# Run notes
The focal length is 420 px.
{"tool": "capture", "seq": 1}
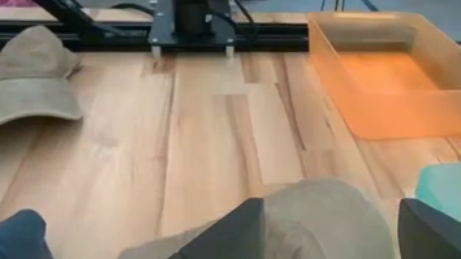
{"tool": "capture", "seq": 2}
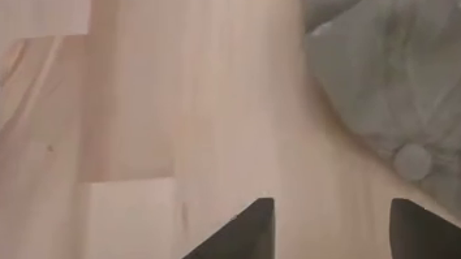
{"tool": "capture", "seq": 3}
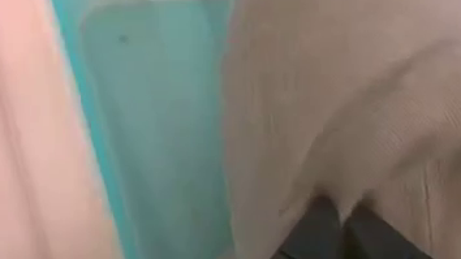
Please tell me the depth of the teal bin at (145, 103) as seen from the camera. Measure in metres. ~0.194 m
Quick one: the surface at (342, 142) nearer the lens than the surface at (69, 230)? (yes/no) yes
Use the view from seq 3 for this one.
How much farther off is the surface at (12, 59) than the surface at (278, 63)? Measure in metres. ~0.051 m
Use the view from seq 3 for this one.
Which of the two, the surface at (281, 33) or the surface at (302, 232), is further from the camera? the surface at (281, 33)
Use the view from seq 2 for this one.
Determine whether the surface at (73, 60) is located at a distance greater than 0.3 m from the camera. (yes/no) no
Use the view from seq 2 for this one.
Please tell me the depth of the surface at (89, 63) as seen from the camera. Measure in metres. ~0.233 m
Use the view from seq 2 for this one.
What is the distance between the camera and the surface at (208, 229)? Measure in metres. ~0.199 m
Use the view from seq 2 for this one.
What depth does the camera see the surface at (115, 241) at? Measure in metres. ~0.206 m
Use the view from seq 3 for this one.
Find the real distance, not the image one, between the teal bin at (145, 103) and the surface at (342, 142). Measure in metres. ~0.108 m
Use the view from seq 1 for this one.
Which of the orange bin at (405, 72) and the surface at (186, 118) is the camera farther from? the orange bin at (405, 72)
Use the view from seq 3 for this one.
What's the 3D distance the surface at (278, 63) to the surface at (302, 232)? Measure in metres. ~0.066 m
